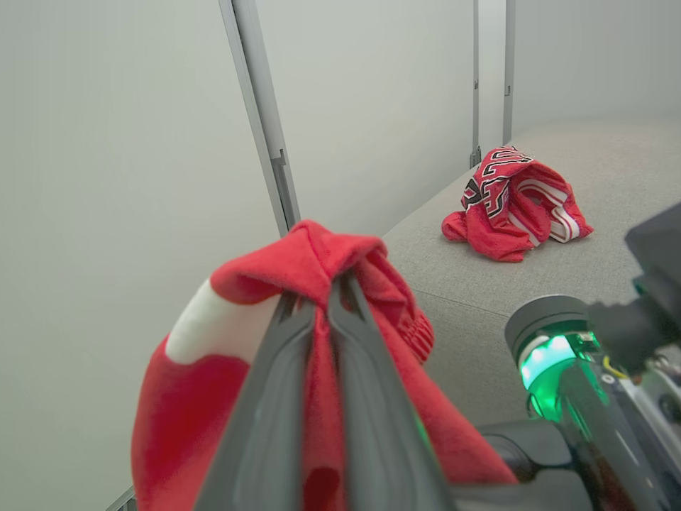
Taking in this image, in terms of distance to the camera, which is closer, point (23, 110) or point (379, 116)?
point (23, 110)

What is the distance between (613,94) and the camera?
1.080m

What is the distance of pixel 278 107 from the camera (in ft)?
2.227

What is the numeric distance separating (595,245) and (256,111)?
585mm

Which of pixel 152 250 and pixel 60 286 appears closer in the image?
pixel 60 286

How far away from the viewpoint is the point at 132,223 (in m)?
0.503

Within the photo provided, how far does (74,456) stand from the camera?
0.492m

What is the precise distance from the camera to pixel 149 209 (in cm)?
51.9

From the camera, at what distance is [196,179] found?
0.570m

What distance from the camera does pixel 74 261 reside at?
17.80 inches

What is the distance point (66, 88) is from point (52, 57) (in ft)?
0.119

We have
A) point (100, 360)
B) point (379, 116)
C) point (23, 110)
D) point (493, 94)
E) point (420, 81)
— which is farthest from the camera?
point (493, 94)

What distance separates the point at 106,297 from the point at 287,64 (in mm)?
536

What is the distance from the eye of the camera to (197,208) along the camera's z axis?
0.581 metres

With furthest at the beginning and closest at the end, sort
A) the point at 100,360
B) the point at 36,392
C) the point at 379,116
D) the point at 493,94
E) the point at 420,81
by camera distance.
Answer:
the point at 493,94 > the point at 420,81 > the point at 379,116 > the point at 100,360 > the point at 36,392

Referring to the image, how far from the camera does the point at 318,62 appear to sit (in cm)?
73.6

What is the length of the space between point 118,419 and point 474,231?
0.617m

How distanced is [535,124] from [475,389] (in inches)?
48.74

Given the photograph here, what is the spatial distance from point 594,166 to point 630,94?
62.4 centimetres

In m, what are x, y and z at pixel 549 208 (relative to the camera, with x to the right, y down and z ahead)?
(0.280, -0.064, 0.469)

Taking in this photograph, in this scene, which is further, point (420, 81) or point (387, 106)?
point (420, 81)

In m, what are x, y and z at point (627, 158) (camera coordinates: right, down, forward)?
(0.572, -0.193, 0.686)

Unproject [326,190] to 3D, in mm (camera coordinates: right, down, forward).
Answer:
(-35, -158, 836)
